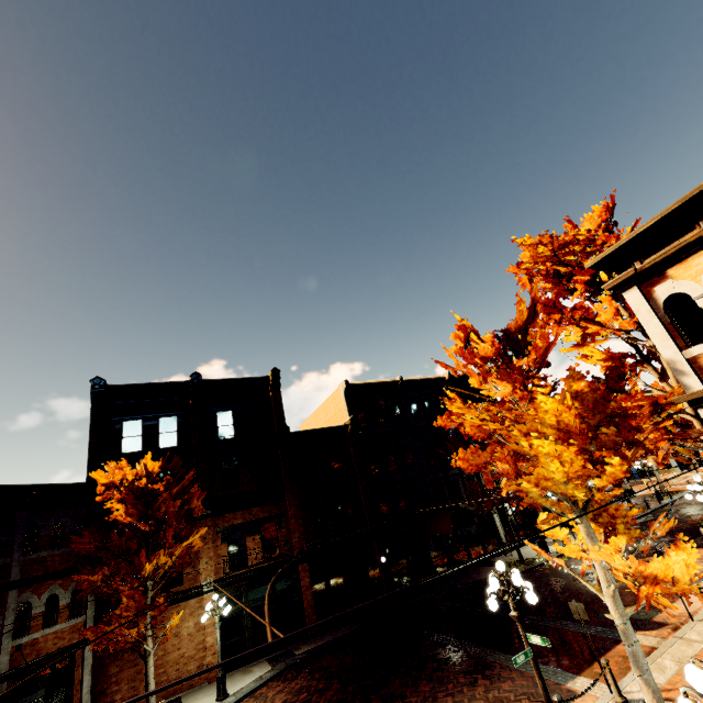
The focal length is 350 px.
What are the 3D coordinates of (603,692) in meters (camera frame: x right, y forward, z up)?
(6.65, 9.27, -9.00)

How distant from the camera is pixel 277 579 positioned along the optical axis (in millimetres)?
19281

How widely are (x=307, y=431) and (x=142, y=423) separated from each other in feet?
31.7

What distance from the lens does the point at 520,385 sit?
30.8 ft

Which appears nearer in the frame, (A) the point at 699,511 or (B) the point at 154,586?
(B) the point at 154,586

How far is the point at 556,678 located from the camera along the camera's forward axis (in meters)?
10.4

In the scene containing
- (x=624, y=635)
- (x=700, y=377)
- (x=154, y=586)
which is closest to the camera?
(x=700, y=377)

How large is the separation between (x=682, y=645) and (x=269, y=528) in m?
17.7

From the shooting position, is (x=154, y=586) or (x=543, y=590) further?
(x=543, y=590)

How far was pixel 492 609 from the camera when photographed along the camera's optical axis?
8102 millimetres

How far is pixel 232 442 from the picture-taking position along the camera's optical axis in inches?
854

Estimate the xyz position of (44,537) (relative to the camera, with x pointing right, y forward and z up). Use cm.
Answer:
(-1297, 1484, -786)

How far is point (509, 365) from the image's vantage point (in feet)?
30.7

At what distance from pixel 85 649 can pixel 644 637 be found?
829 inches

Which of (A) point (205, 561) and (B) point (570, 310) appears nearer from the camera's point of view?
(B) point (570, 310)

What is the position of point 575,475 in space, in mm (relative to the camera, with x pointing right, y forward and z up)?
(5177, 8141, -2862)

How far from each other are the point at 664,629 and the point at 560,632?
10.4ft

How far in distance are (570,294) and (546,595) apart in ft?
47.8

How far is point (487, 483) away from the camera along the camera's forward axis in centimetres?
923

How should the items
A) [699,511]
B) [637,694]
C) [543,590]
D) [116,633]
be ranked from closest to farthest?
[637,694], [116,633], [543,590], [699,511]

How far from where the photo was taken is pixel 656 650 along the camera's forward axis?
10180mm

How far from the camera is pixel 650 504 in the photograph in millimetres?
30281

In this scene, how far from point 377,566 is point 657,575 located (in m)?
18.0
